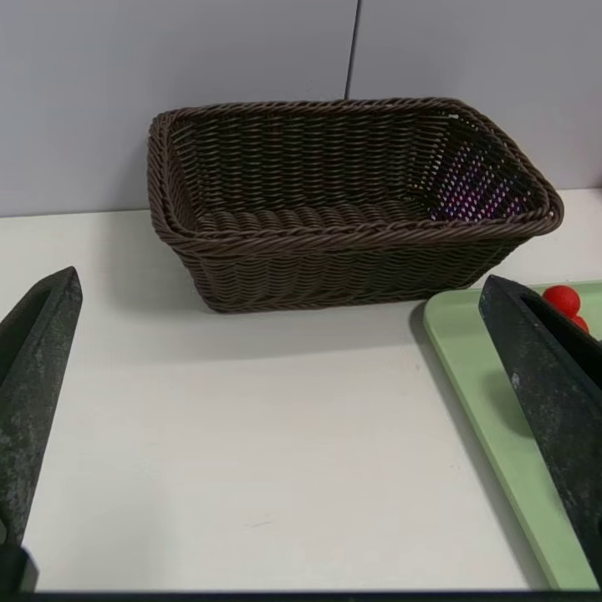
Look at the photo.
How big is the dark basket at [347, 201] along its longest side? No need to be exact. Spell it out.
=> two hundred ninety-five millimetres
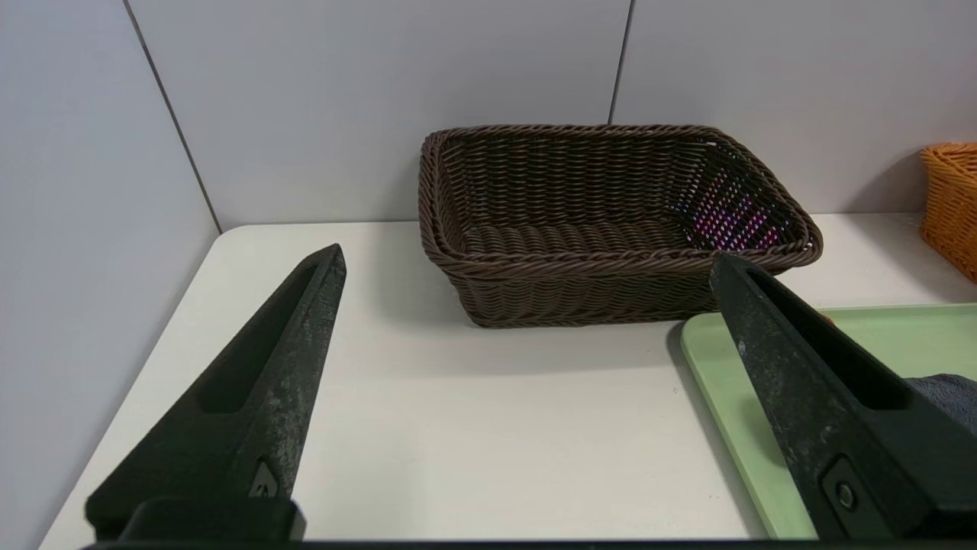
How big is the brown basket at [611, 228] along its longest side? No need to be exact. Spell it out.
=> two hundred ninety-four millimetres
